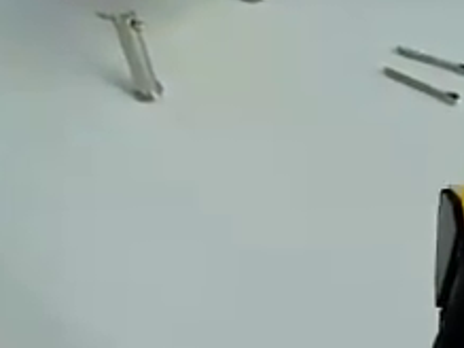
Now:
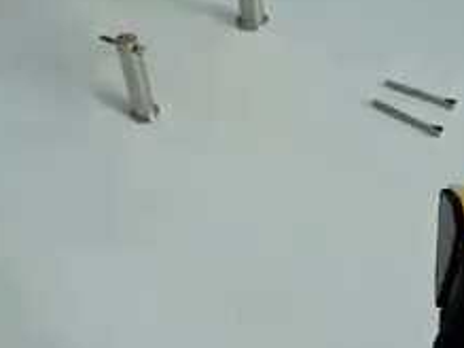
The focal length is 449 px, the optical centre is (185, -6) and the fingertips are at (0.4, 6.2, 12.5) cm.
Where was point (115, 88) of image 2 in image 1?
[117, 67]
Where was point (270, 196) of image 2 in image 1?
[278, 174]
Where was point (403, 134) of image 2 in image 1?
[415, 103]
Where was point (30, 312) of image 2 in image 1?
[36, 304]
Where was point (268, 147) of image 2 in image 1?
[275, 122]
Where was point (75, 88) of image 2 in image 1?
[78, 70]
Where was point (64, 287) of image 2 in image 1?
[70, 277]
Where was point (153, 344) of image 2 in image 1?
[161, 335]
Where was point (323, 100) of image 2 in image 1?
[327, 74]
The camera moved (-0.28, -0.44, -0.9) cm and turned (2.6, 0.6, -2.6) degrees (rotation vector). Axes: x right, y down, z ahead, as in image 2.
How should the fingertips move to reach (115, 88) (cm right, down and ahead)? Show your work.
Same point in image 1: (117, 67)
Lens distortion: small
With the camera's turn undone = (117, 67) rotated by (-2.6, -0.6, 2.6) degrees = (108, 85)
Parallax in x = 108 − 115 = -7 px, too small to triangulate
Depth ≈ 32.3 cm
Right of the camera ≈ -5.2 cm
Down from the camera ≈ 6.9 cm
Offset = (right, down, depth) − fingertips = (-5.2, 6.9, 32.3) − (0.4, 6.2, 12.5) = (-5.6, 0.7, 19.8) cm
Would the fingertips close on that exact spot? no
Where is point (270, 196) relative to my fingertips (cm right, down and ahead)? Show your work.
Same point in image 1: (278, 174)
Lens distortion: too large to triangulate
Depth ≈ 22.1 cm
Right of the camera ≈ 4.5 cm
Down from the camera ≈ 10.9 cm
Offset = (right, down, depth) − fingertips = (4.5, 10.9, 22.1) − (0.4, 6.2, 12.5) = (4.1, 4.7, 9.6) cm
Would the fingertips close on that exact spot? no
